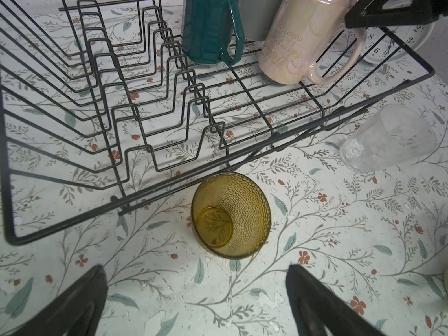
1. For the amber tumbler to have a smaller x coordinate than the tall glossy pink ceramic mug near (309, 21), which way must the x-axis increase across the image: right or left?
right
2. Printing this photo line by line beginning at the top, would the dark teal mug near (210, 17) start printing later than the amber tumbler?
no
3. Would it be a mistake to describe the tall glossy pink ceramic mug near (309, 21) as being to the left of the amber tumbler in this photo?
yes
4. If the image is revealed gradually from the bottom up, which of the tall glossy pink ceramic mug near (309, 21) or the amber tumbler appears first?
the amber tumbler
